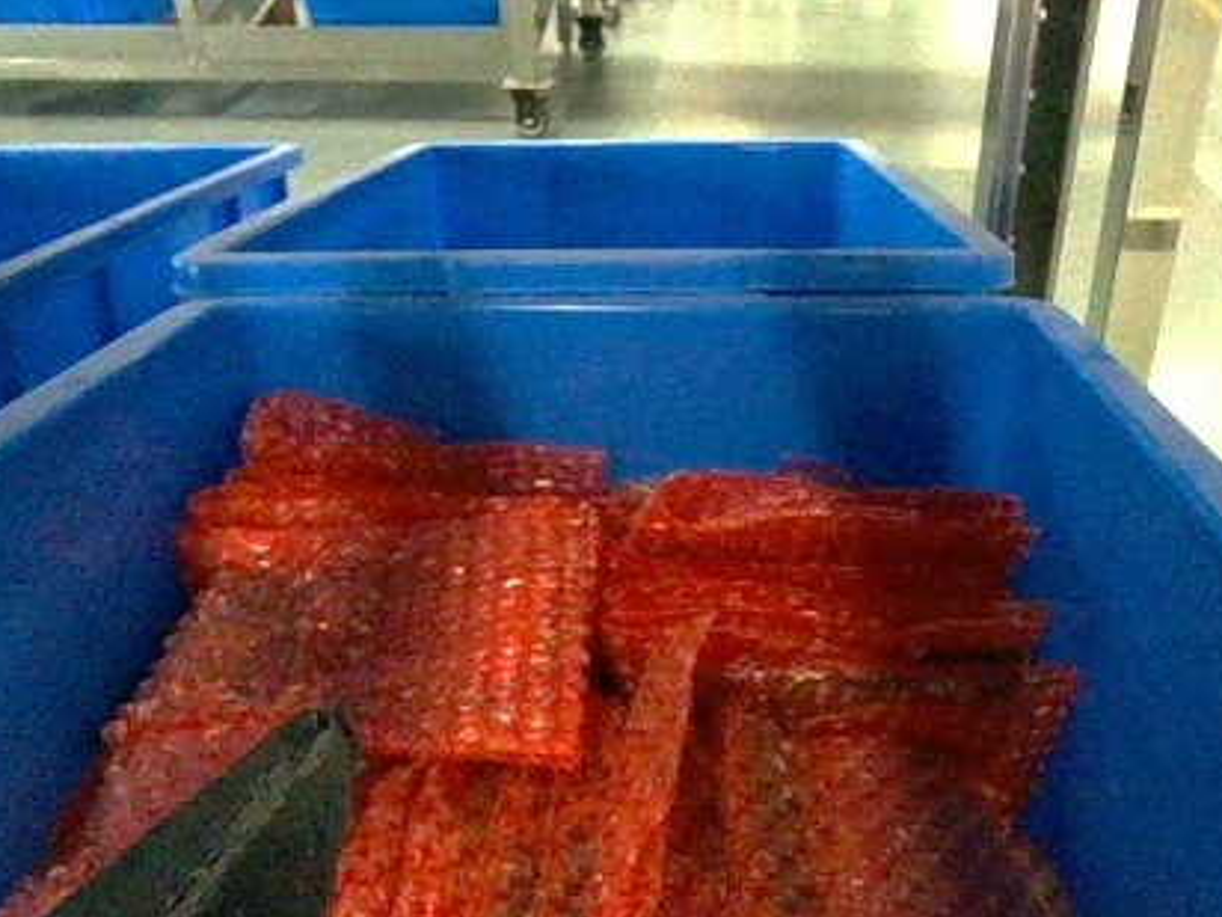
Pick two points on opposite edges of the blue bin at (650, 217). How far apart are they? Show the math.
Actual size ≈ 34.7 cm
Endpoints: (253, 221), (961, 215)
Size in pixels = √((961 − 253)² + (221 − 215)²) = 708 px
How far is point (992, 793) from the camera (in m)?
0.40
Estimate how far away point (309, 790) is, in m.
0.09
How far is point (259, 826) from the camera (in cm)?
7.9
